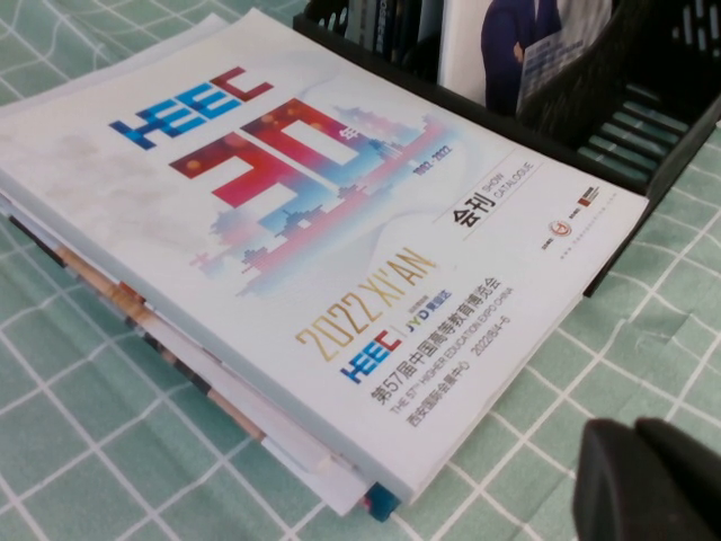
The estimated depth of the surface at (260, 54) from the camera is 45 centimetres.
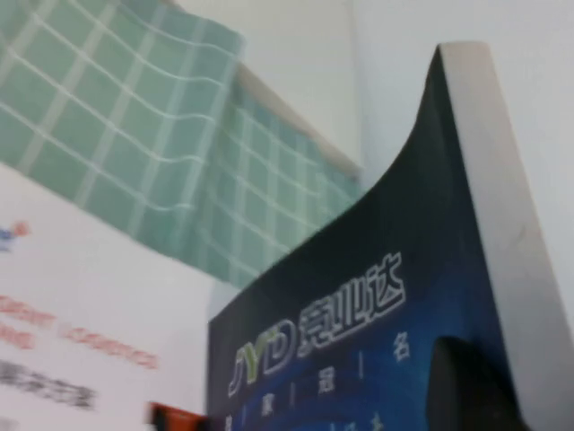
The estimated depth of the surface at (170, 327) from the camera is 30 centimetres.
